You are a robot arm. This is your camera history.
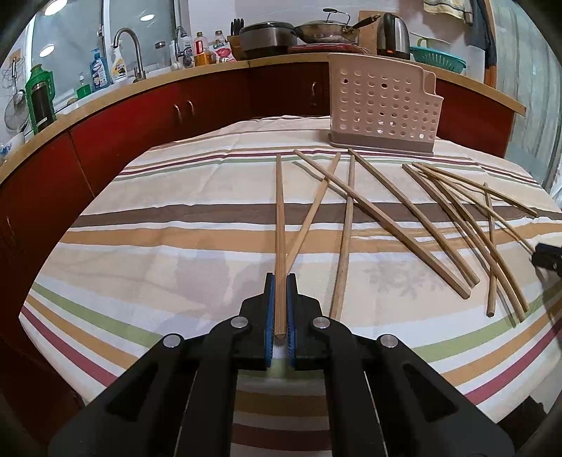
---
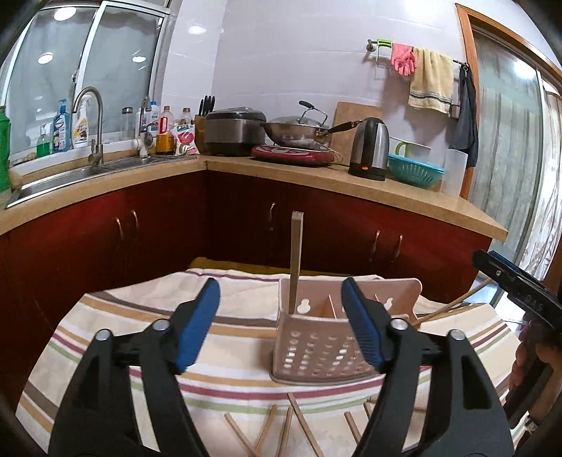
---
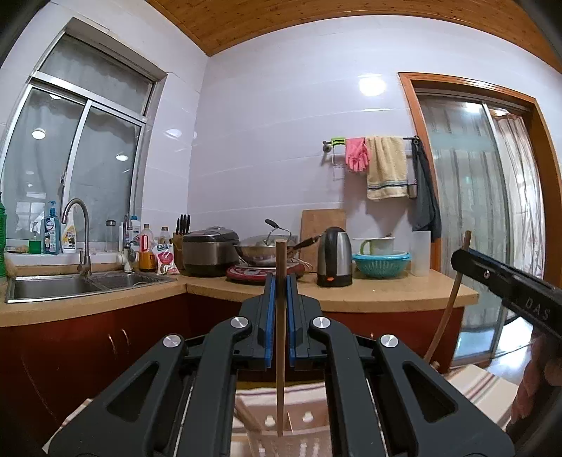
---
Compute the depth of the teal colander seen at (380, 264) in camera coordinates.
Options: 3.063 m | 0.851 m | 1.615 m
0.851 m

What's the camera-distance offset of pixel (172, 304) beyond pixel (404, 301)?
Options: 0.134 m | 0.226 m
0.226 m

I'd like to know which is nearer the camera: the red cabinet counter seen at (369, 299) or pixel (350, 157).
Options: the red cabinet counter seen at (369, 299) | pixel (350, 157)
the red cabinet counter seen at (369, 299)

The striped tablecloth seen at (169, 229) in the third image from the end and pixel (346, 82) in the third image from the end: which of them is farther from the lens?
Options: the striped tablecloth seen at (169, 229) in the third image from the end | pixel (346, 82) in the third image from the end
pixel (346, 82) in the third image from the end

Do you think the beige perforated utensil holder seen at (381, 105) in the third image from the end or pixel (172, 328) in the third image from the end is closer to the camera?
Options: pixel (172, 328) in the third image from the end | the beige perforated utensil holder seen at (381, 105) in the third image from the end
pixel (172, 328) in the third image from the end

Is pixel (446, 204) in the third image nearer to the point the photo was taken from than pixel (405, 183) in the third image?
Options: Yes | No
No

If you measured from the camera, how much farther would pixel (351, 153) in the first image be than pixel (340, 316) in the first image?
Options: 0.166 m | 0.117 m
0.166 m

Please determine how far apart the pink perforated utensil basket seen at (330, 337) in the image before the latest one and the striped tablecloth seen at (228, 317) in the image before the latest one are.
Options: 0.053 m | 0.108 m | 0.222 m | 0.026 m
0.222 m

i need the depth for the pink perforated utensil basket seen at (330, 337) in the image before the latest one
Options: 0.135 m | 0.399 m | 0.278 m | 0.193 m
0.193 m

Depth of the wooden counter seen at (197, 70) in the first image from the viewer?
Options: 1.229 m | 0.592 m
0.592 m

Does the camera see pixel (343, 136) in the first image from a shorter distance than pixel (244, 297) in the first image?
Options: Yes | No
No

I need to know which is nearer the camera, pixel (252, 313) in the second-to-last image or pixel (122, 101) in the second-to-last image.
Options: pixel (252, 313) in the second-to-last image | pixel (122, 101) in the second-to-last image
pixel (252, 313) in the second-to-last image

